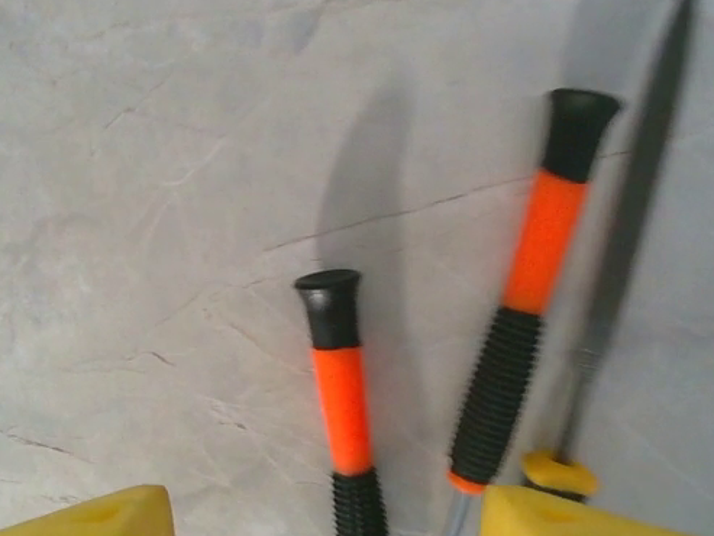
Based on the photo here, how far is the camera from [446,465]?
0.479ft

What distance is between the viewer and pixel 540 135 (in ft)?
0.445

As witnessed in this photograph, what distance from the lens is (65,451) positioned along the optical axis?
14.9 cm

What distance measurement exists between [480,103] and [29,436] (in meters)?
0.147

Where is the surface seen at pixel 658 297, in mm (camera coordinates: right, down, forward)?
(72, 7, 139)

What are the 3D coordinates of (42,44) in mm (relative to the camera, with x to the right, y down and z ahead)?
(-77, -55, 137)

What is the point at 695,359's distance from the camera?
0.141 m

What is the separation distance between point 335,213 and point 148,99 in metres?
0.053

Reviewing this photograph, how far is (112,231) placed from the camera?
142mm

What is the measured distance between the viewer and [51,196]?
5.55 inches

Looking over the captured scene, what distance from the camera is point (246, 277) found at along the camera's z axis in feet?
0.465

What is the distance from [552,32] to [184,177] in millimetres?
92

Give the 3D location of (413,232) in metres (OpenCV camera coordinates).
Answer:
(0.013, -0.008, 0.139)

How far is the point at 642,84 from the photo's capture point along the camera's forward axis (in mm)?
134

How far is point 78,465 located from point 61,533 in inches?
3.64

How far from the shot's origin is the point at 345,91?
136 millimetres

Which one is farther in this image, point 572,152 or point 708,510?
point 708,510

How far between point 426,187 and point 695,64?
2.54 inches

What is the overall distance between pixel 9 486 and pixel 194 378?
0.215ft
